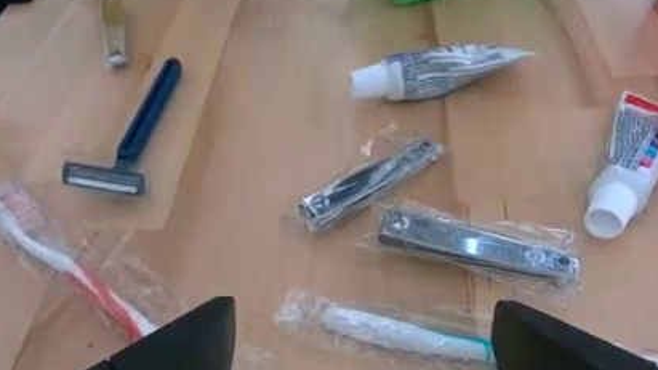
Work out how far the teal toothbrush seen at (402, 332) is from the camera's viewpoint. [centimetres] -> about 18.9 centimetres
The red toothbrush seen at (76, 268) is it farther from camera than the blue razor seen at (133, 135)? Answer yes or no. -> no
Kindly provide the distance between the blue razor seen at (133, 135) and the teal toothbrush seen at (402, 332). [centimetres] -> about 18.3 centimetres
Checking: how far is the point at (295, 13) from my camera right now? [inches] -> about 14.6 inches
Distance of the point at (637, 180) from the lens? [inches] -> about 8.4 inches
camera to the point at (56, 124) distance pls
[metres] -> about 0.311 metres
